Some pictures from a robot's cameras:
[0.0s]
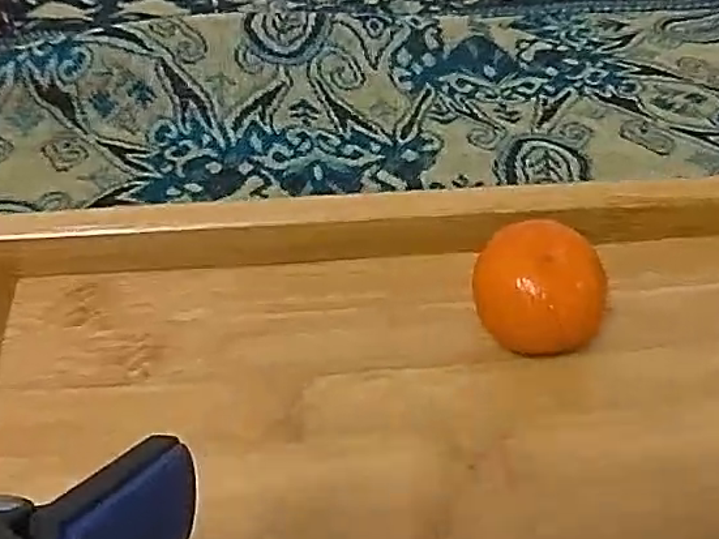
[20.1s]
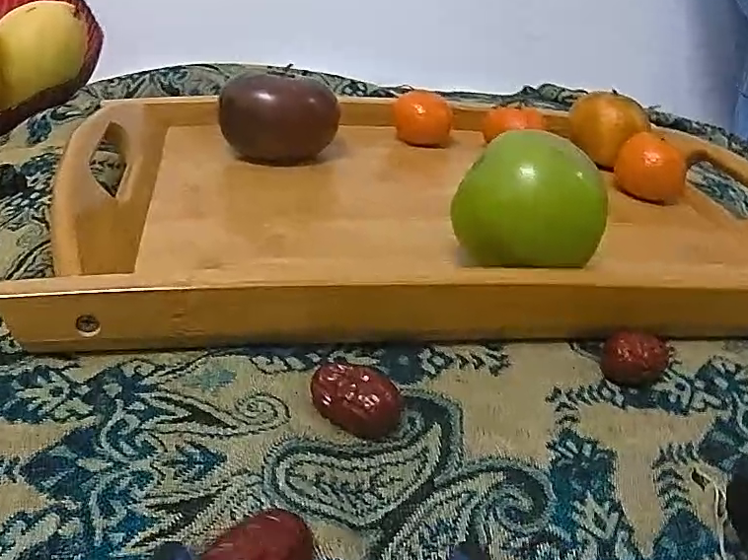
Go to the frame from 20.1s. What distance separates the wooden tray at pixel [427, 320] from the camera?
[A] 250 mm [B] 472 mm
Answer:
[A] 250 mm
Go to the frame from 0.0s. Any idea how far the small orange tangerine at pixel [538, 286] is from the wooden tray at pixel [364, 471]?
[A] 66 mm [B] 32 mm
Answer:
[A] 66 mm
